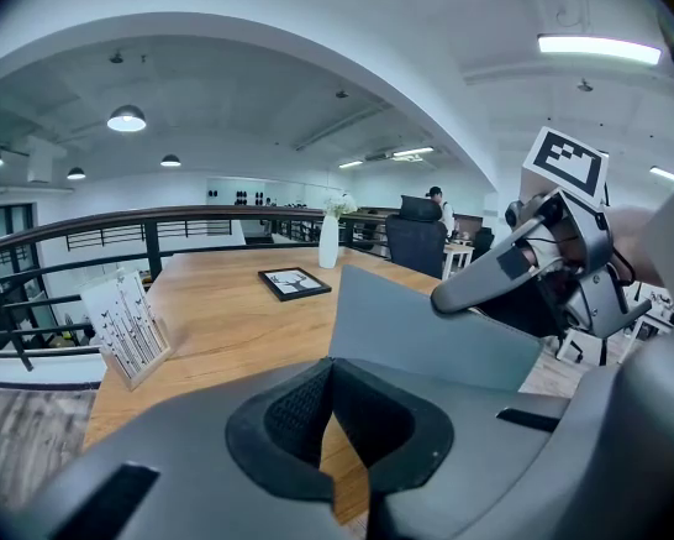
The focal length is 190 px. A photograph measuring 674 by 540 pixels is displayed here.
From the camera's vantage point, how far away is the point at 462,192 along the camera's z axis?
4409 millimetres

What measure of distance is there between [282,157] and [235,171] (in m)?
1.623

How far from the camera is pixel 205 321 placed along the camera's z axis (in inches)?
12.20

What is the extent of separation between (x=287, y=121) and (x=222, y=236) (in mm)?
3862

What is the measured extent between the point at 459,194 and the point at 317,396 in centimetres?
596.7

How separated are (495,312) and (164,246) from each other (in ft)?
20.752

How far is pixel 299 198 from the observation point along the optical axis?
6.412 meters

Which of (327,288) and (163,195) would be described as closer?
(327,288)

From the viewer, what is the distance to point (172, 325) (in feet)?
0.901

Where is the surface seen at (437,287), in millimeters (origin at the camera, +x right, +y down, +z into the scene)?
(83, 14, 143)

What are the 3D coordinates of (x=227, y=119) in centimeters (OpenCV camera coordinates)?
(-271.2, -382.9, 349.0)

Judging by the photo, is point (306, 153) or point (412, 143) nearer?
point (412, 143)

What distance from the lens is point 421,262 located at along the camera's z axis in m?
1.220

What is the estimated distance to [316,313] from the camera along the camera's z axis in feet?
1.332

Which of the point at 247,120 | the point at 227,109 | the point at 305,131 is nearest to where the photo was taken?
the point at 227,109

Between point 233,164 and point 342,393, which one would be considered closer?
point 342,393

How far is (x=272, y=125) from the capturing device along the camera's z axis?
4.146 metres

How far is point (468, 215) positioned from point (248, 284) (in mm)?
5620

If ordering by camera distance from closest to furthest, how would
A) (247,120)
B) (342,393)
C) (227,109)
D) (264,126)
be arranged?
(342,393)
(227,109)
(247,120)
(264,126)

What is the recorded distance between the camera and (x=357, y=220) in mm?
1414

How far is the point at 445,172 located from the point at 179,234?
26.521 ft

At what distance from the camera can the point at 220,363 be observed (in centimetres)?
22.7

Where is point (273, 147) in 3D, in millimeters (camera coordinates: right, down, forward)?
(-2051, -4030, 5268)
